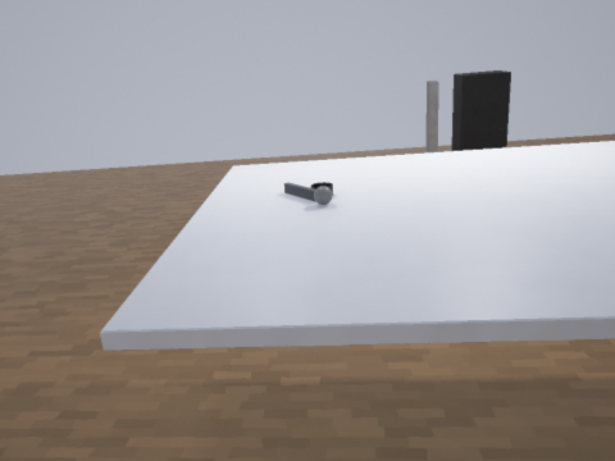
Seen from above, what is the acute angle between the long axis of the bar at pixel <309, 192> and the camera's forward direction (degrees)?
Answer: 37
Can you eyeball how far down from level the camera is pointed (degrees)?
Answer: 19
